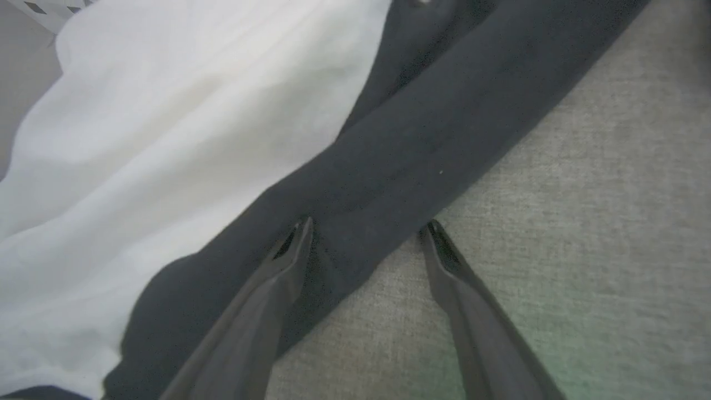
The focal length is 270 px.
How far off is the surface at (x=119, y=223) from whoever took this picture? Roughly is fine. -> I'd estimate 122 mm.
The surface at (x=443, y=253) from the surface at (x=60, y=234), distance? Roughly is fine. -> Estimated: 170 mm.
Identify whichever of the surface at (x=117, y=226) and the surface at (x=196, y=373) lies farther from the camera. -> I'd go with the surface at (x=117, y=226).
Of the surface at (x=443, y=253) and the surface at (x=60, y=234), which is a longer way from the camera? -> The more distant is the surface at (x=60, y=234).
